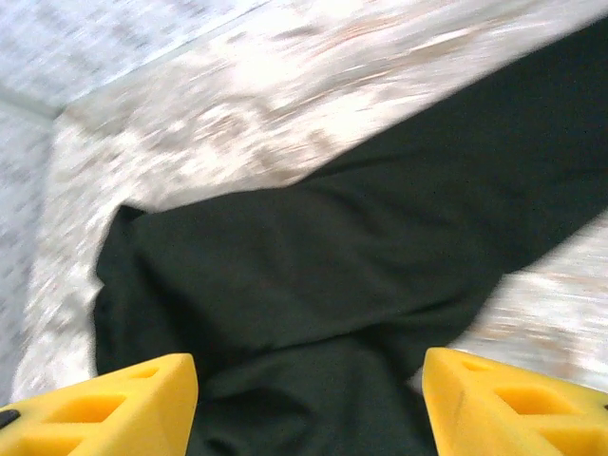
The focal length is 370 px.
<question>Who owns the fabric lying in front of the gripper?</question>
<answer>Can't tell from the photo.</answer>
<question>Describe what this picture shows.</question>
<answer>A dark, rumpled piece of fabric lies across a pale, mottled surface, with two yellow gripper fingers at the bottom edge of the view.</answer>
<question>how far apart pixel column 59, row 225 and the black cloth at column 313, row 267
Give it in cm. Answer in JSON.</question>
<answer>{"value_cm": 48.6}</answer>
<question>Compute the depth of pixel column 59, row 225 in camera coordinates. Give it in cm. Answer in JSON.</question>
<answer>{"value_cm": 57.9}</answer>
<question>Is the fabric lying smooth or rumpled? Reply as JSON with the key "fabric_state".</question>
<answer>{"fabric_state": "rumpled"}</answer>
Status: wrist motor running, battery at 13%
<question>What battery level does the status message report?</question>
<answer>13%</answer>
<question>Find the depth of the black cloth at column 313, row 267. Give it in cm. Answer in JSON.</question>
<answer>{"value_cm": 29.8}</answer>
